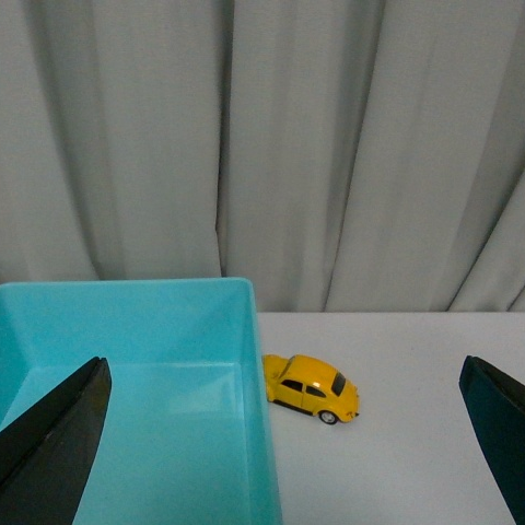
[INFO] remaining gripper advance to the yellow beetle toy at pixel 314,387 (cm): 20
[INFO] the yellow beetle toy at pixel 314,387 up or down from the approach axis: down
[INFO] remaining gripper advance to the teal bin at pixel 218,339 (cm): 27
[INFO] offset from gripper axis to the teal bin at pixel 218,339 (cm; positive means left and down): 3, 21
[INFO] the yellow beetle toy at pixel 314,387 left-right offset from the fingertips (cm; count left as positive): -6
